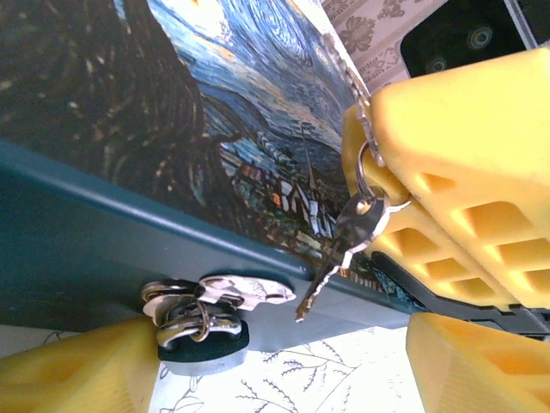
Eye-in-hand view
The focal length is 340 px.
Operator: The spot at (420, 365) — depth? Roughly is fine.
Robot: 3 inches.
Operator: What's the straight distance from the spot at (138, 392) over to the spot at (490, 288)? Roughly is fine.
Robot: 4 inches.
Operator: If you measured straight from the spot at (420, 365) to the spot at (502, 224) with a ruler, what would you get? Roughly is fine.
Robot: 2 inches.
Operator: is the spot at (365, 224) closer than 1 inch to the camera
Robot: No.
